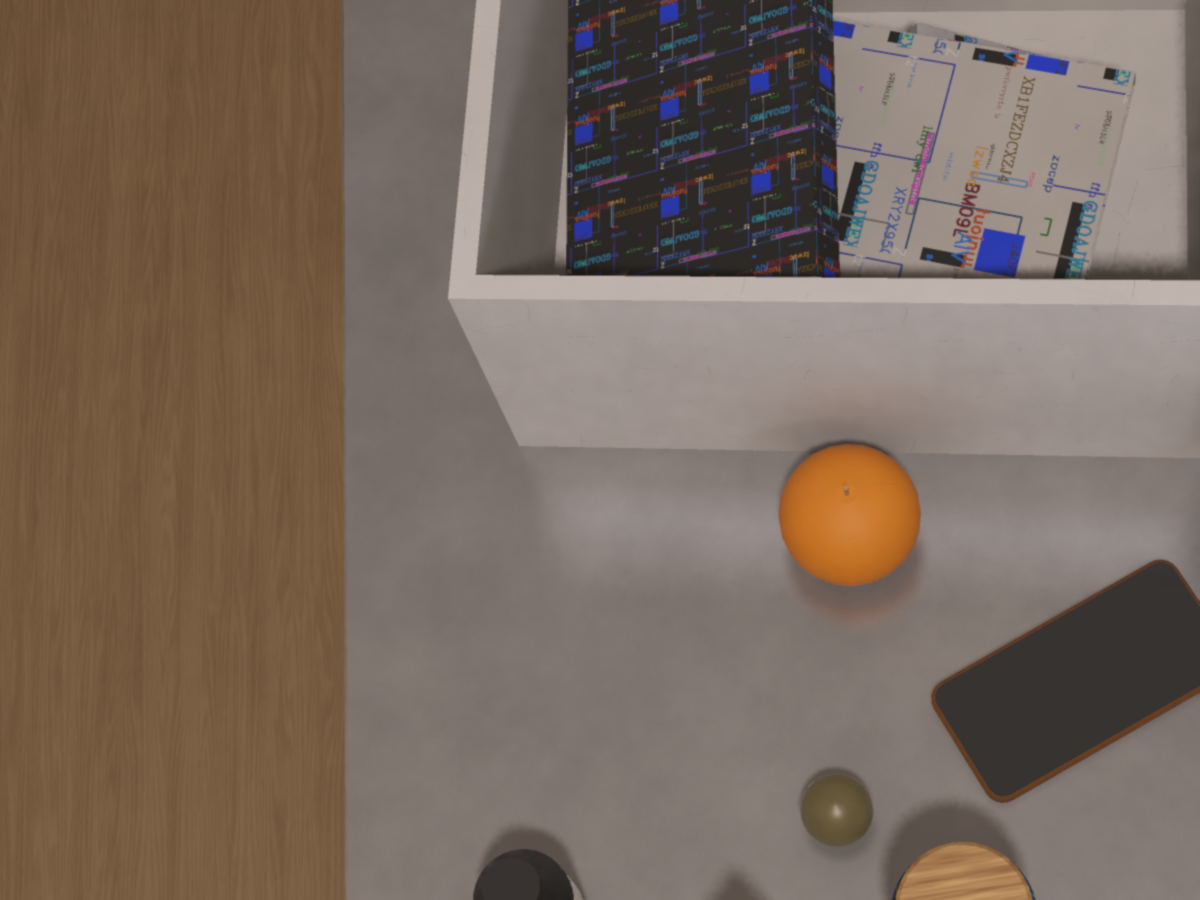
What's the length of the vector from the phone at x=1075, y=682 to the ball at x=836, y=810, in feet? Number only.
0.5

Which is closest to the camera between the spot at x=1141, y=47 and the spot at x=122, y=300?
spot at x=1141, y=47

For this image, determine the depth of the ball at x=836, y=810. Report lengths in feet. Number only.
4.4

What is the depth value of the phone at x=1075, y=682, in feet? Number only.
4.6

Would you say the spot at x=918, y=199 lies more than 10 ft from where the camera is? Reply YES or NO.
NO.

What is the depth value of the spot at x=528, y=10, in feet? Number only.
4.7

